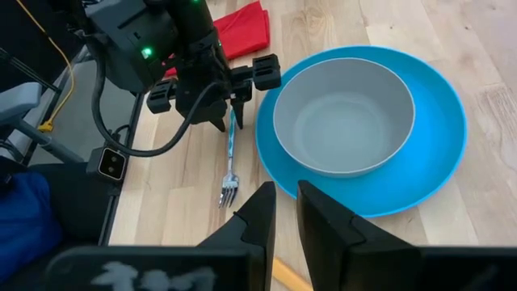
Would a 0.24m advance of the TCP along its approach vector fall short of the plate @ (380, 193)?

nope

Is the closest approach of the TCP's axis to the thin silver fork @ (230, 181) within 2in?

nope

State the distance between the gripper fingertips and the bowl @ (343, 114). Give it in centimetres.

28.2cm

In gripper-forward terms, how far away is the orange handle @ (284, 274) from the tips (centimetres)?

12.9cm

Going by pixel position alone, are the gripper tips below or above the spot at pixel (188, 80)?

below

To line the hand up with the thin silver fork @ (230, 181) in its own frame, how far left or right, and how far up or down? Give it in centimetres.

5.2cm to the left; 11.9cm down

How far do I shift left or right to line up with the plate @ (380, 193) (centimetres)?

12.7cm to the right

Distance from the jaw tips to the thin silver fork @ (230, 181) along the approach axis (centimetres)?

23.2cm

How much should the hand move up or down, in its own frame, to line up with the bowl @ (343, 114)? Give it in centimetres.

2.9cm down

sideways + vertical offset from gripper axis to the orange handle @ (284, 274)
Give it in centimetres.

1.7cm to the right; 18.3cm down

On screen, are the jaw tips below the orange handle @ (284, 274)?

nope

